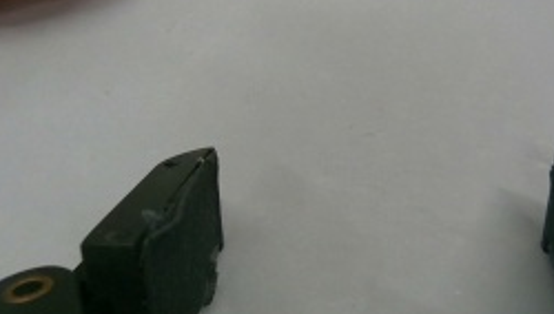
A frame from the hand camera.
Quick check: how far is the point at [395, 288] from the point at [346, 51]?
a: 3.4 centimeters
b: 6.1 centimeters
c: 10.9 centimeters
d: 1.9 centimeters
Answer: b
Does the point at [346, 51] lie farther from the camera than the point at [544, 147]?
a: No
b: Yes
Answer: b
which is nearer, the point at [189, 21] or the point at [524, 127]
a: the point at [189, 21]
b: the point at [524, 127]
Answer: b
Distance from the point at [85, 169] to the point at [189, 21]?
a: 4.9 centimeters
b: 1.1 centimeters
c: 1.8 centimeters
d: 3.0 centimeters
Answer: a
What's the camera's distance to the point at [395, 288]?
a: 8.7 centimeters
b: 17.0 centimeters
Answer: a
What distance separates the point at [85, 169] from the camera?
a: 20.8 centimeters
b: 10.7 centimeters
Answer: b
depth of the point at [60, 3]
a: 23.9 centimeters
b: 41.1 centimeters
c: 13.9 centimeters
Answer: c
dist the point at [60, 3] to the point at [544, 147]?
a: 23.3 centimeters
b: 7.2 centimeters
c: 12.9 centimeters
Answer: c
